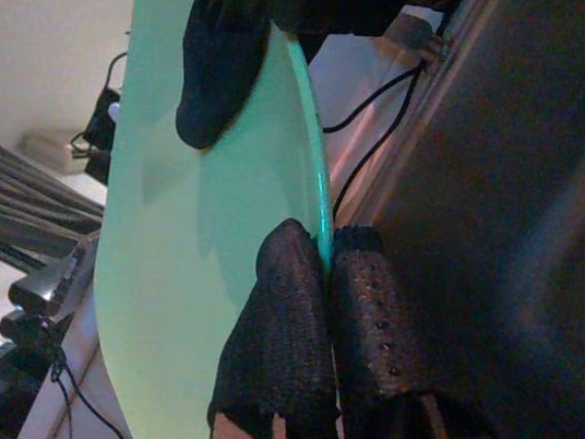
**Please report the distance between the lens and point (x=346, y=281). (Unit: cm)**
Roughly 7.5cm

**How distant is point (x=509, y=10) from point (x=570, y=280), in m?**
Roughly 0.250m

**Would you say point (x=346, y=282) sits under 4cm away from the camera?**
No

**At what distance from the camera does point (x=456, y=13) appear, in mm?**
Roughly 474mm

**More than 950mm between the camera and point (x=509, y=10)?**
No

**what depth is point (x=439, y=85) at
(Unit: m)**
Roughly 0.427m

